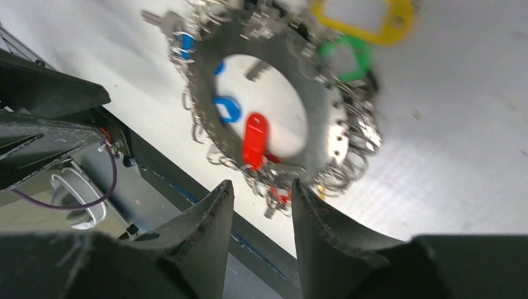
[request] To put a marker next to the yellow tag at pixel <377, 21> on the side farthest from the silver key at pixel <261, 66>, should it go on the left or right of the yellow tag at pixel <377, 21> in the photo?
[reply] right
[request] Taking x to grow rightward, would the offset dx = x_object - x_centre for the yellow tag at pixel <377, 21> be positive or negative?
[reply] positive
